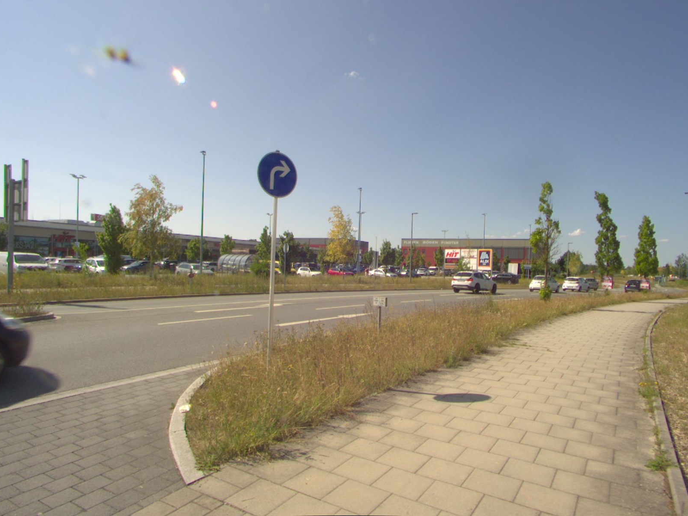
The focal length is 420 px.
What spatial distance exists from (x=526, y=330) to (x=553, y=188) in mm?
10433

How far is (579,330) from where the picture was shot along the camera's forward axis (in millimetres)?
11513

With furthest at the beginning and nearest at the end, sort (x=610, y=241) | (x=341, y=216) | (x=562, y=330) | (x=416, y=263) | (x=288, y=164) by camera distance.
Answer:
(x=416, y=263)
(x=341, y=216)
(x=610, y=241)
(x=562, y=330)
(x=288, y=164)

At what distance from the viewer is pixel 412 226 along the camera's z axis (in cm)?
4415

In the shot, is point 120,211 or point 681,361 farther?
point 120,211

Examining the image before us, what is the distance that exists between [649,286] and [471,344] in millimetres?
36913

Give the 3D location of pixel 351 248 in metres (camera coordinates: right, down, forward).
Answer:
(0.73, -0.88, 39.60)

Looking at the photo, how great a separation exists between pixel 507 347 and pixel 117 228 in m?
29.0

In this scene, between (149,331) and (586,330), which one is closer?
(149,331)

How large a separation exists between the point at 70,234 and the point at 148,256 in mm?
54074

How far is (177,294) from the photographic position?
1908cm

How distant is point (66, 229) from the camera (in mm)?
68061

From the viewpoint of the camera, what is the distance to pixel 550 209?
19.4 meters

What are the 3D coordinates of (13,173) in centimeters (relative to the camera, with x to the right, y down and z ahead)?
(-1219, -297, 1567)

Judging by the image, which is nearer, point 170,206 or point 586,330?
point 586,330

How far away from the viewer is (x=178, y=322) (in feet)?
35.1

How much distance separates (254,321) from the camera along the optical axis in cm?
1148

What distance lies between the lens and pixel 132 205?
2482cm

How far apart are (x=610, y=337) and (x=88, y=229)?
73427 mm

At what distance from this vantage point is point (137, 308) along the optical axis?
1360cm

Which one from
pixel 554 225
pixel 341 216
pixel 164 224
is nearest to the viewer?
pixel 554 225

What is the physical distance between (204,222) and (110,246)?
8098mm

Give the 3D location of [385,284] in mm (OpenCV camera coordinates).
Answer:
(3489, 2154, 35661)
